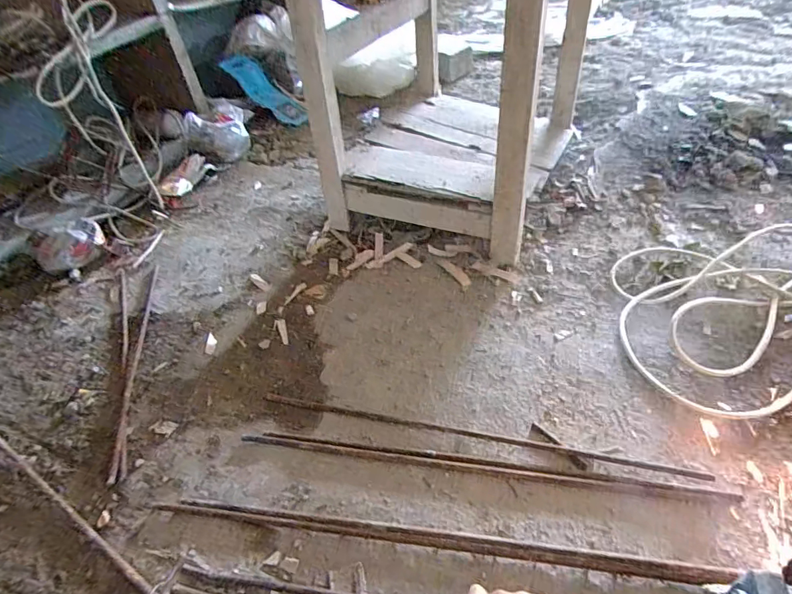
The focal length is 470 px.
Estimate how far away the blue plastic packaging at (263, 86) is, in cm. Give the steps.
Edges: (227, 57), (302, 124)
Physical size ~ 36.7 cm
Apparent size = sqrt((302 - 227)**2 + (124 - 57)**2) = 101 px
Depth = focal length * physical size / apparent size = 470 * 36.7 / 101 = 170.8 cm
